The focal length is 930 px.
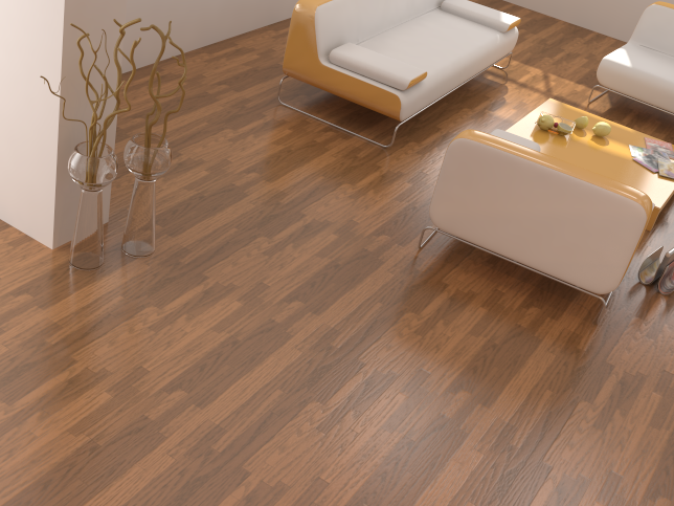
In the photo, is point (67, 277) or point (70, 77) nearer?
point (70, 77)

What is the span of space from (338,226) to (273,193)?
1.33 feet

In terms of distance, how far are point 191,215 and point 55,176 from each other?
813 mm

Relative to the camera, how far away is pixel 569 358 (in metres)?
4.07

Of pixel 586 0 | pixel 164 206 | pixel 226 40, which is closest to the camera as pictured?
pixel 164 206

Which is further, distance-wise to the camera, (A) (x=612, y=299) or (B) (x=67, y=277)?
(A) (x=612, y=299)

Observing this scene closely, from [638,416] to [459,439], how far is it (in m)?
0.83

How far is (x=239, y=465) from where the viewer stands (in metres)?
3.14

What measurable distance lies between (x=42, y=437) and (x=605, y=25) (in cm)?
676

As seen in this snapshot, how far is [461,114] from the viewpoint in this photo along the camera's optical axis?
615 cm

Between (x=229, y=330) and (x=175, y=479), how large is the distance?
33.0 inches

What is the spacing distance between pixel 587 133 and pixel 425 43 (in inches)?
46.3

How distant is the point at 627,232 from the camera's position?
13.3ft

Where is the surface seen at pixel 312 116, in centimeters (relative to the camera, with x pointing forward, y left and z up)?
(564, 15, 83)

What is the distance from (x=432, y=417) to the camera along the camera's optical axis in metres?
3.56

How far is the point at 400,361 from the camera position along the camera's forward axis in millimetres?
3800

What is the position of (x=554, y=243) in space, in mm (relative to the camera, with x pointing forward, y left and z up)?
(4211, -964, 43)

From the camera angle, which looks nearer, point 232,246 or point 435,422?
point 435,422

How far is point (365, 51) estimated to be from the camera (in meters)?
5.55

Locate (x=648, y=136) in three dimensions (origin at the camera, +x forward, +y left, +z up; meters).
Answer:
(6.03, -1.97, 0.74)

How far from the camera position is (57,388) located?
326cm

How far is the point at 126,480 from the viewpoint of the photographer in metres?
2.98

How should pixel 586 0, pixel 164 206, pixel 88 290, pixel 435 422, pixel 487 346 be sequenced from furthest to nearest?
1. pixel 586 0
2. pixel 164 206
3. pixel 487 346
4. pixel 88 290
5. pixel 435 422
